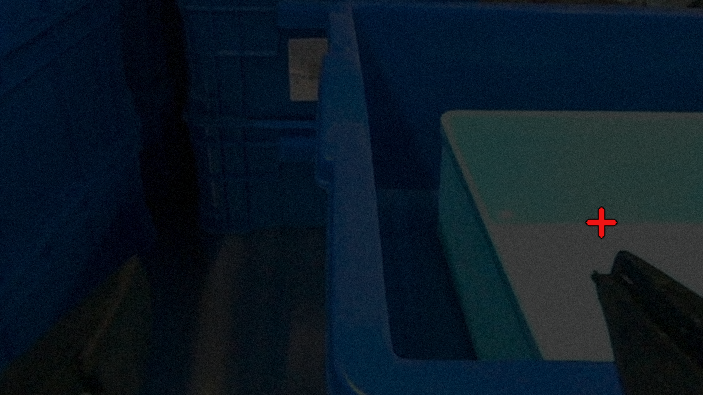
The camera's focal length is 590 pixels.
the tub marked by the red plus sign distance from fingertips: 17.5 inches
